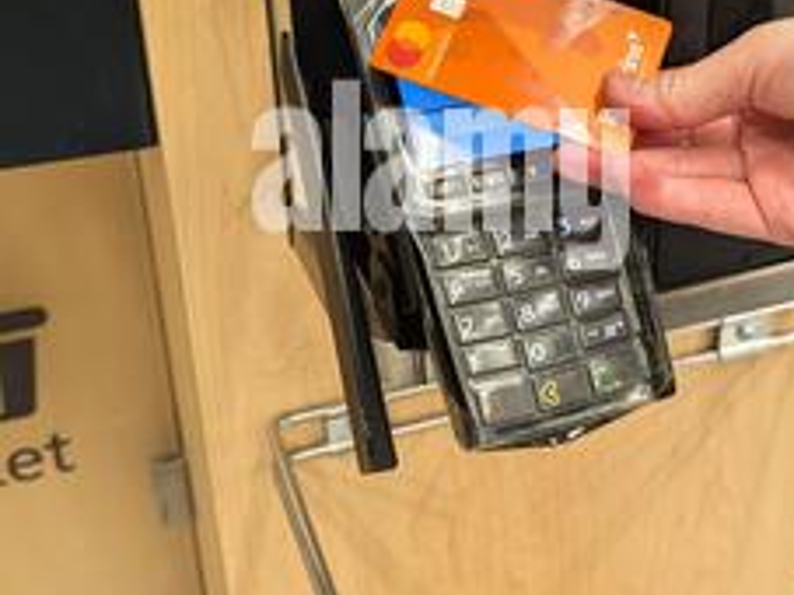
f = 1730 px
**Question:** How far are the metal bracket near column 299, row 512 and the card reader terminal near column 501, row 243 from each other in inches?
**Answer:** 5.8 inches.

**Question:** The card reader terminal near column 501, row 243 is how far from the camera in inches?
**Answer:** 20.9 inches.

**Question:** Say whether the keypad near column 540, row 316 is located less than 11 inches from the camera that shot this.
**Answer:** No.

